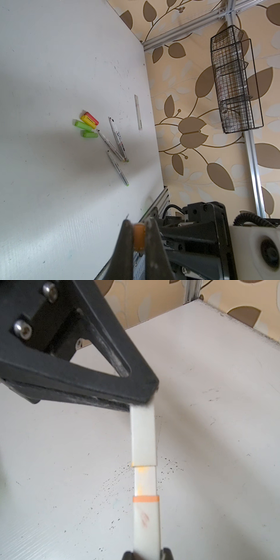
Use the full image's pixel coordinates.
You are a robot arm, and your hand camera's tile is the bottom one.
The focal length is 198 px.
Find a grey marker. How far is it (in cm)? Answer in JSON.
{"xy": [147, 525], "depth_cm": 8.7}
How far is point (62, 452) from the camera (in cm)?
34.3
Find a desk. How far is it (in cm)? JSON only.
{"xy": [253, 431], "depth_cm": 36.0}
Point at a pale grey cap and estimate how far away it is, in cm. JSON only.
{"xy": [143, 435], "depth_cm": 10.2}
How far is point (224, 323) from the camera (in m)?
0.552
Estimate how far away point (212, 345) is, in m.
0.497
